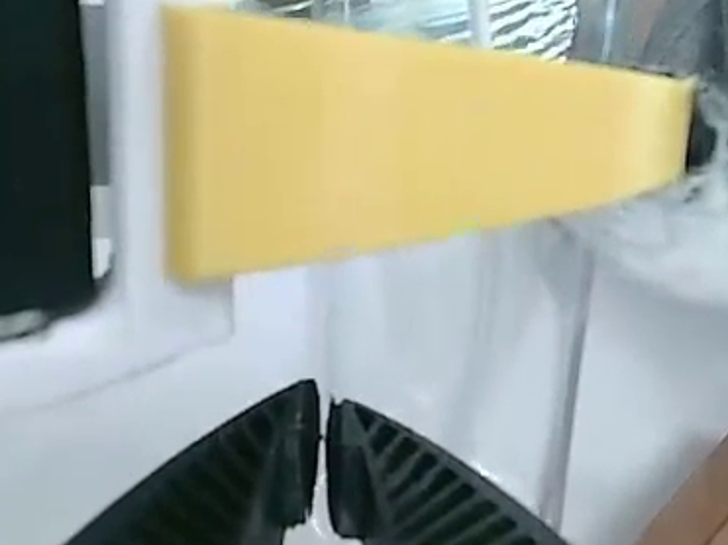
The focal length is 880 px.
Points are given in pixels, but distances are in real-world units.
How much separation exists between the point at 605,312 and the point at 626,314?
13 millimetres

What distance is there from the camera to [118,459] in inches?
16.51

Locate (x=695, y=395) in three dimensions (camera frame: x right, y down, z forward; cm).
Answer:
(17.3, 6.4, 45.9)

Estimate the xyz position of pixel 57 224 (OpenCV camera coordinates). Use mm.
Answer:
(-31, -5, 90)

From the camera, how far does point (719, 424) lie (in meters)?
0.438

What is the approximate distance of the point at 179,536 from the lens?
0.326 ft

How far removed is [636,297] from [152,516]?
485 millimetres

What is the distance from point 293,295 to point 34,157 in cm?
46.3

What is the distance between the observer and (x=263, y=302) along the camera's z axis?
0.542m

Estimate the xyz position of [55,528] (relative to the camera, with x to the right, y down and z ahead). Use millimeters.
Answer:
(-133, 110, 382)

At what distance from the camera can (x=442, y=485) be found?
11.1cm

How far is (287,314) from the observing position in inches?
20.89

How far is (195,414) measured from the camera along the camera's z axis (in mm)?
447

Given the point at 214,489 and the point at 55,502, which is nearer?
the point at 214,489

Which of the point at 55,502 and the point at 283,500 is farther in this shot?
the point at 55,502

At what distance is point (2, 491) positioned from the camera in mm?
403

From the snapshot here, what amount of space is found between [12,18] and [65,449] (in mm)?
376

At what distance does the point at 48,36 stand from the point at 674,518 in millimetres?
316

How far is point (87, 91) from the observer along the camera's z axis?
0.088m

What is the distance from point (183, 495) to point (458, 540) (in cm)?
3.3

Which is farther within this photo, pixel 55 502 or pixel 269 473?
pixel 55 502
